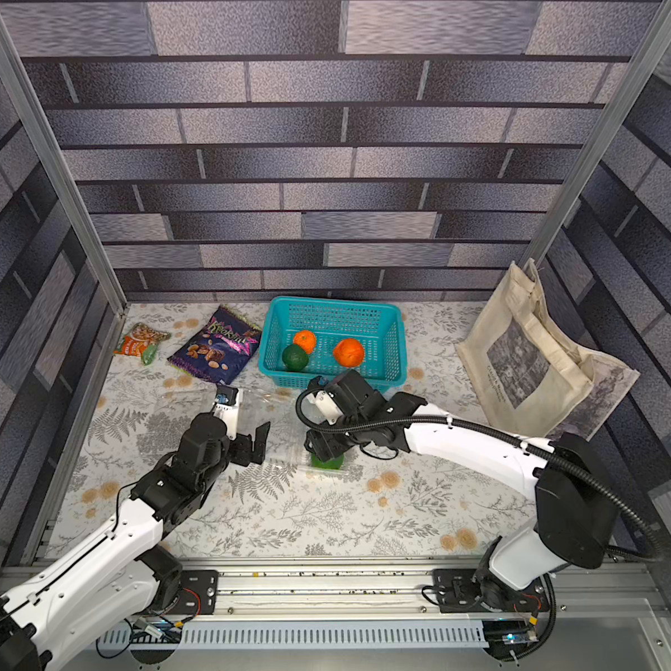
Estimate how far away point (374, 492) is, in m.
0.878
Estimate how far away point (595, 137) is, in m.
0.871
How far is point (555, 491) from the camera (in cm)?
43.0
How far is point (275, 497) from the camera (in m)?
0.872
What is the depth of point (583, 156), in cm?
90.7
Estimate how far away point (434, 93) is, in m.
0.842
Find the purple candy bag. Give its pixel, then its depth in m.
(219, 350), 1.055 m
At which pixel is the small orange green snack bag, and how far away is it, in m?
(142, 341), 1.091 m
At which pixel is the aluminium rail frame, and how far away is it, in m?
(339, 615), 0.752 m
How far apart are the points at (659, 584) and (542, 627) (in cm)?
25.4
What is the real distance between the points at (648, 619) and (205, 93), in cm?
130.9
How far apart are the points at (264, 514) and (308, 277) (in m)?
0.672
